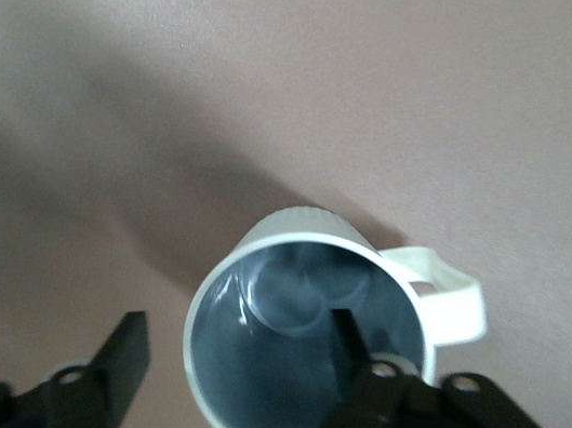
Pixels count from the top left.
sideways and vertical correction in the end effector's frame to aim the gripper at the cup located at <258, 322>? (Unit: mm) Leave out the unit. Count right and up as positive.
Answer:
(7, -21)
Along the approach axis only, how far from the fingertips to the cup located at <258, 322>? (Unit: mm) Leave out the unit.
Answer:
44
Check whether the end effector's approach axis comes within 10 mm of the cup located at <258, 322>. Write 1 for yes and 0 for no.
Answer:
0
